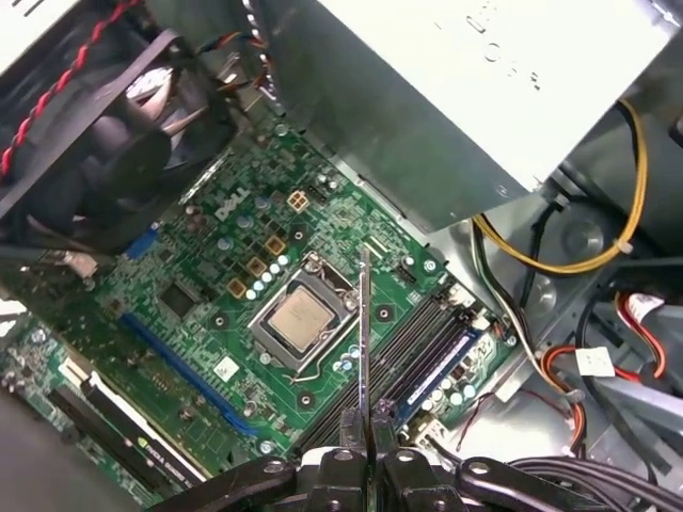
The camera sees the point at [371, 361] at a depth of 27.0 cm.
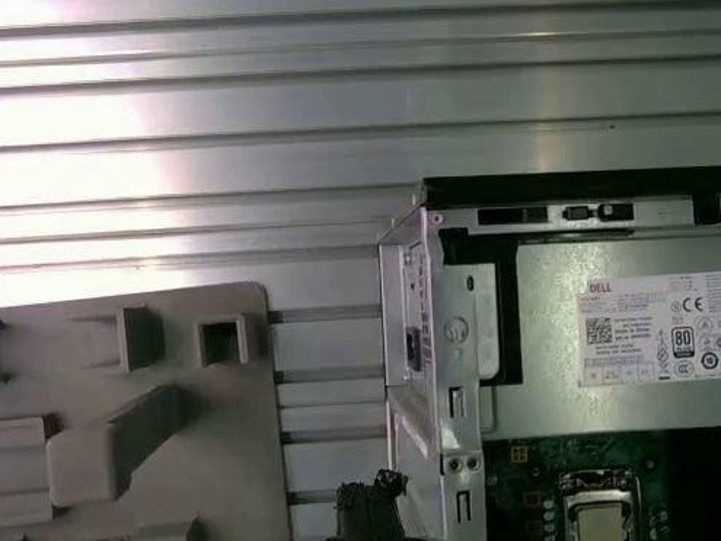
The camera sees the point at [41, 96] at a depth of 37.5 cm.
